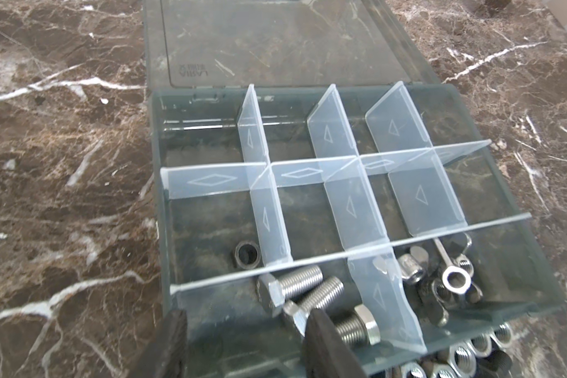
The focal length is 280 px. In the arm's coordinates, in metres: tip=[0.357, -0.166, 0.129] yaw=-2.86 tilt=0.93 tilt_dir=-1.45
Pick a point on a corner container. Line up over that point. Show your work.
Corner container: at (217, 297)
Where the gripper would land: (208, 319)
Error right in the picture ≈ 0.006 m
Error up in the picture ≈ 0.014 m
Picture right, in the arm's axes = (cos(yaw), sin(yaw)) = (cos(-2.86), sin(-2.86)) = (-0.961, -0.278)
Picture up, in the arm's axes = (-sin(yaw), cos(yaw)) = (0.278, -0.961)
Move = error right × picture right + error up × picture up = 0.006 × (-0.961, -0.278) + 0.014 × (0.278, -0.961) = (-0.002, -0.015) m
New position = tip + move = (0.357, -0.166) + (-0.002, -0.015) = (0.355, -0.181) m
Length of the move = √((-0.002)² + (-0.015)²) = 0.015 m
Lined up already (within 0.02 m)? 0.015 < 0.02, so yes
